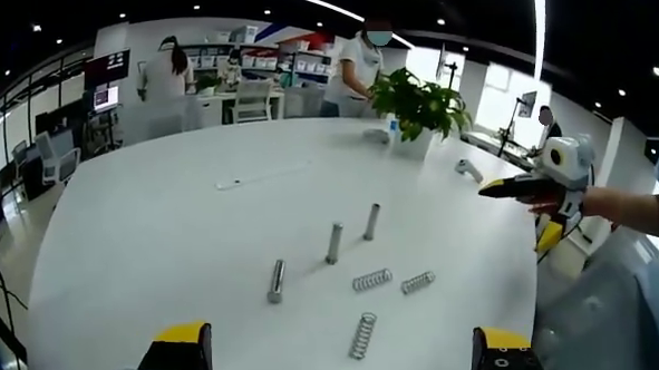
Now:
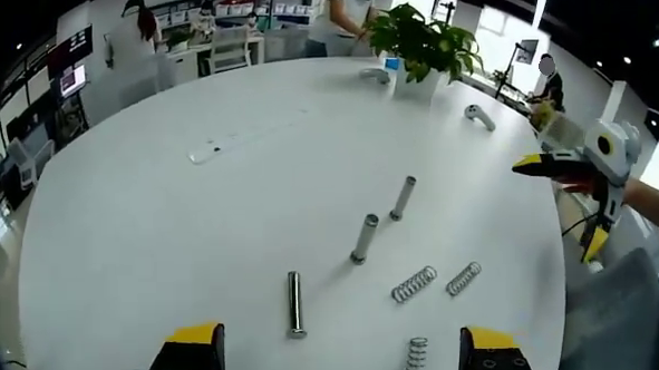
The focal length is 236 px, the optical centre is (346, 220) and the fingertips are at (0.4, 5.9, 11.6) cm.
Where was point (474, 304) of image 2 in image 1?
[425, 302]
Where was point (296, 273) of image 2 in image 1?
[283, 261]
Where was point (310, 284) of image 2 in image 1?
[292, 271]
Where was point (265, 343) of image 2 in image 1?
[249, 311]
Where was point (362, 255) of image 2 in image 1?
[334, 257]
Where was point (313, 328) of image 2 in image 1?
[288, 300]
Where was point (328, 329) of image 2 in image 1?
[299, 302]
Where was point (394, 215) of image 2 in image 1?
[366, 237]
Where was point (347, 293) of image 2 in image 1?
[318, 281]
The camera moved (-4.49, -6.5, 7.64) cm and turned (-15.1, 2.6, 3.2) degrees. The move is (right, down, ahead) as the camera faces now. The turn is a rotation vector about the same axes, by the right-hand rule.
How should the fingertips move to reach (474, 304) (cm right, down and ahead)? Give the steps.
Match in image 1: (425, 302)
Lens distortion: too large to triangulate
Depth: about 21.2 cm
Right of the camera: about 13.6 cm
Down from the camera: about 9.0 cm
Offset = (right, down, depth) - fingertips = (13.6, 9.0, 21.2) - (0.4, 5.9, 11.6) = (13.2, 3.1, 9.6) cm
Between the fingers? no
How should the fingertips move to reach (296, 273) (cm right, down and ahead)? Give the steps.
Match in image 1: (283, 261)
Lens distortion: small
Without the rotation = (283, 261) rotated by (15.1, -2.6, -3.2) degrees = (273, 202)
Parallax in y = 202 - 273 = -71 px
Pixels from centre = 202 - 220 = -18 px
Depth = (focal length * move down - pixels from centre * move ahead) / parallax = (236 * (-6.5) - (-18) * 7.64) / (-71) = (-1534 - (-137.52)) / (-71) = -1396.48 / (-71) = 19.7 cm
Right of the camera: about -4.4 cm
Down from the camera: about 4.6 cm
Offset = (right, down, depth) - fingertips = (-4.4, 4.6, 19.7) - (0.4, 5.9, 11.6) = (-4.8, -1.3, 8.1) cm
Between the fingers? no
